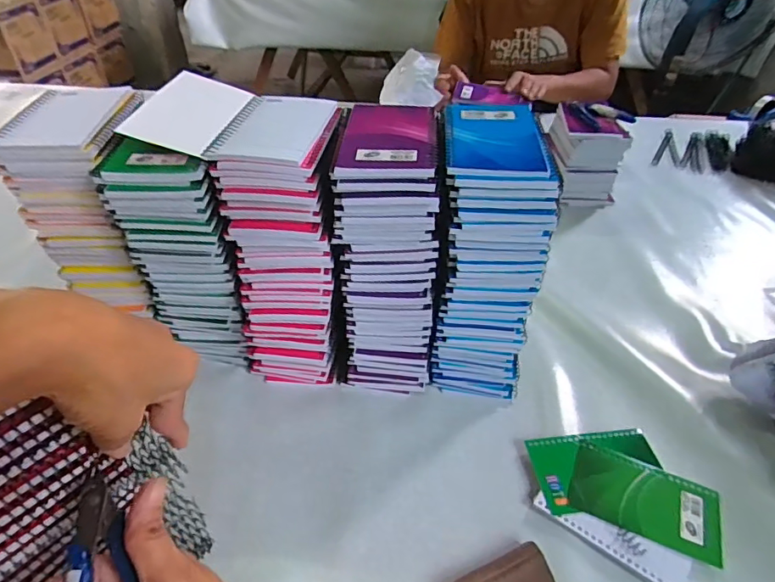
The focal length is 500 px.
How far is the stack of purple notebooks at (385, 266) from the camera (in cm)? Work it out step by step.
Endpoints: (387, 105), (387, 392)
Actual size ≈ 30.4 cm
Size in pixels = 392 - 105 = 287 px
Distance = focal length · actual size / size in pixels = 500 · 30.4 / 287 = 53.0 cm
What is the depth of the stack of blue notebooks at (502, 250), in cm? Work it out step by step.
Endpoints: (504, 104), (487, 397)
Actual size ≈ 30.8 cm
Size in pixels = √((504 - 487)² + (397 - 104)²) = 293 px
Distance = focal length · actual size / size in pixels = 500 · 30.8 / 293 = 52.6 cm
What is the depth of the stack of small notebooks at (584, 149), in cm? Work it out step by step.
Endpoints: (581, 105), (581, 206)
Actual size ≈ 17.6 cm
Size in pixels = 206 - 105 = 101 px
Distance = focal length · actual size / size in pixels = 500 · 17.6 / 101 = 87.1 cm
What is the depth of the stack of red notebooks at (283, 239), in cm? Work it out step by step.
Endpoints: (276, 97), (268, 381)
Actual size ≈ 30.9 cm
Size in pixels = √((276 - 268)² + (381 - 97)²) = 284 px
Distance = focal length · actual size / size in pixels = 500 · 30.9 / 284 = 54.4 cm
